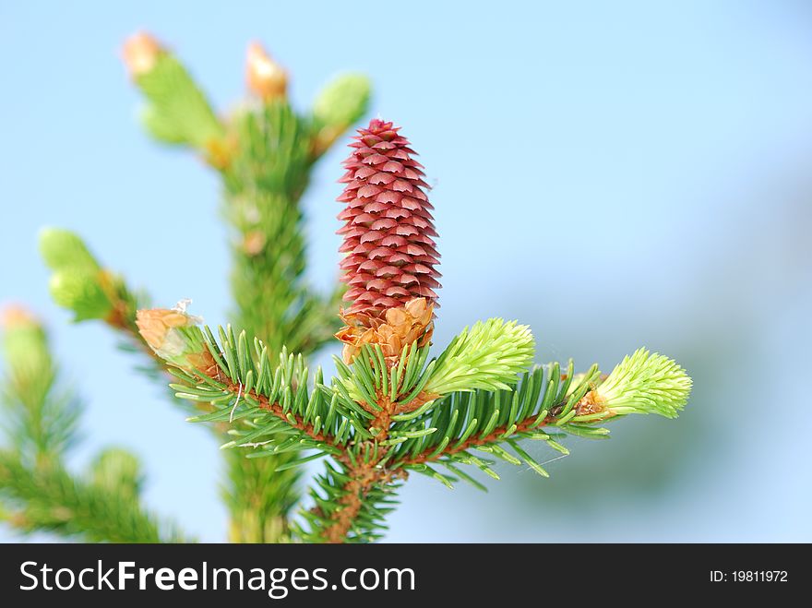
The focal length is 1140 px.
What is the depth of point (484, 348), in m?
0.227
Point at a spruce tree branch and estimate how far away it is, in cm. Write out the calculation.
Location: (479, 441)
Edges: (398, 463), (555, 417)
Apparent size = √((555 − 398)² + (463 − 417)²) = 164 px
Physical size ≈ 3.5 cm
Distance = focal length × physical size ÷ apparent size = 1140 × 3.5 ÷ 164 = 24.3 cm
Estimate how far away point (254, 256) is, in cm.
35.5
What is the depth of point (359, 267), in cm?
23.5
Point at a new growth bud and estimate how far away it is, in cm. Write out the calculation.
Location: (638, 389)
Edges: (576, 406), (687, 375)
Apparent size = √((687 − 576)² + (406 − 375)²) = 115 px
Physical size ≈ 2.4 cm
Distance = focal length × physical size ÷ apparent size = 1140 × 2.4 ÷ 115 = 23.8 cm
